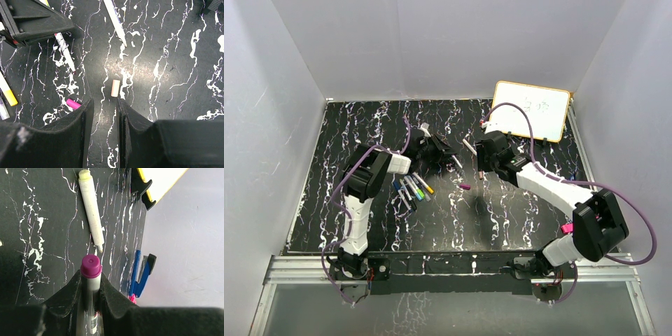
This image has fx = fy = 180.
[request] Distance, please: fingertips to the white pen at 92,314. Give it in centimetres.
[reply] Around 3.2 cm to the white pen at 92,314.
